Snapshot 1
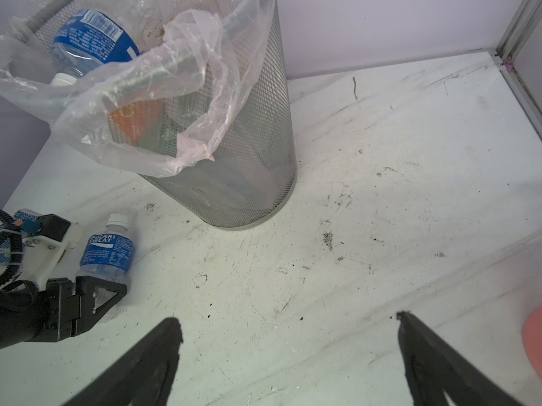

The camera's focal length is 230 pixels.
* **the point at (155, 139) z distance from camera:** 18.3 centimetres
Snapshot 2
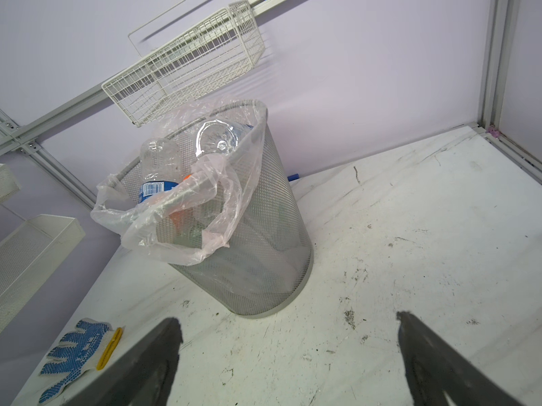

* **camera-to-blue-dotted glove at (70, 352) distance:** 57.4 centimetres
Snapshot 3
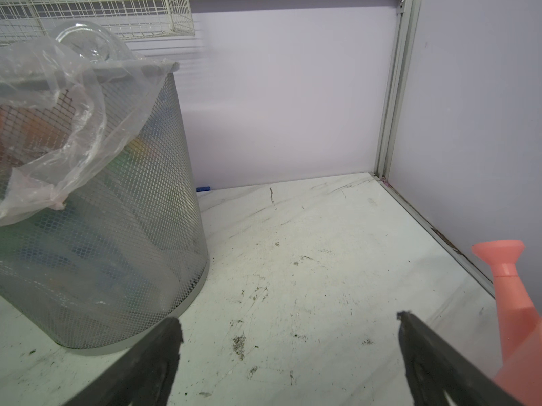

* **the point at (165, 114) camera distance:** 23.6 centimetres
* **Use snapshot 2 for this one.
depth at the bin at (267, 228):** 31.6 centimetres
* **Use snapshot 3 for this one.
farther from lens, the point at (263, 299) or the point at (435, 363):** the point at (263, 299)
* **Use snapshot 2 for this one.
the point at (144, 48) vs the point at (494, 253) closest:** the point at (494, 253)
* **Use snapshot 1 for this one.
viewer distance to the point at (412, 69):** 46.8 centimetres
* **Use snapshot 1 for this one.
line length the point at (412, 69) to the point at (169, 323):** 60.0 centimetres
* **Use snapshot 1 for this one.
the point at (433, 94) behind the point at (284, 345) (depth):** 11.9 centimetres
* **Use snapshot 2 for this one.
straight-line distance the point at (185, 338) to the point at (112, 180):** 30.4 centimetres
